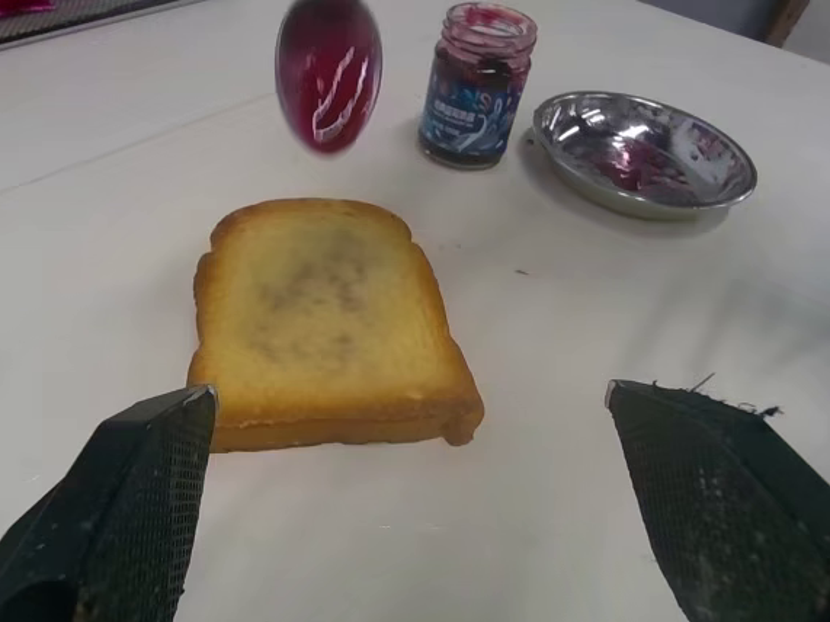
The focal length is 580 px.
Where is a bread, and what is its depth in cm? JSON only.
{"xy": [327, 348], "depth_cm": 21.9}
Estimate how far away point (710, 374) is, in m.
0.260
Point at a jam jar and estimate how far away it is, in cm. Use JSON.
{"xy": [481, 61], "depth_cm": 30.7}
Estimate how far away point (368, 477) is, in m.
0.207
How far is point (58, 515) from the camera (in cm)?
6.2
